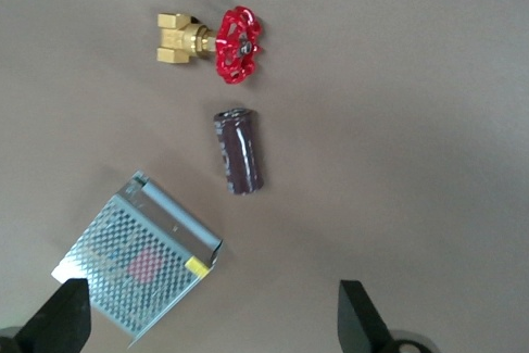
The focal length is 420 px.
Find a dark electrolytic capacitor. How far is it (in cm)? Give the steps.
Position in the image: (232, 123)
Endpoints: (232, 108), (244, 193)
Apparent size = sqrt((244 - 232)^2 + (193 - 108)^2) = 86 px
Real size: about 6.6 cm
Distance = focal length * real size / apparent size = 420 * 6.6 / 86 = 32.2 cm
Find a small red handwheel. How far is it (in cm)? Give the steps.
Position in the image: (238, 47)
Endpoints: (238, 7), (238, 82)
Apparent size = 82 - 7 = 75 px
Real size: about 5.0 cm
Distance = focal length * real size / apparent size = 420 * 5.0 / 75 = 28.0 cm
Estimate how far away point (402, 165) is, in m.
0.323
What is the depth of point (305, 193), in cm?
34.5
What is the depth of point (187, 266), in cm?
34.3
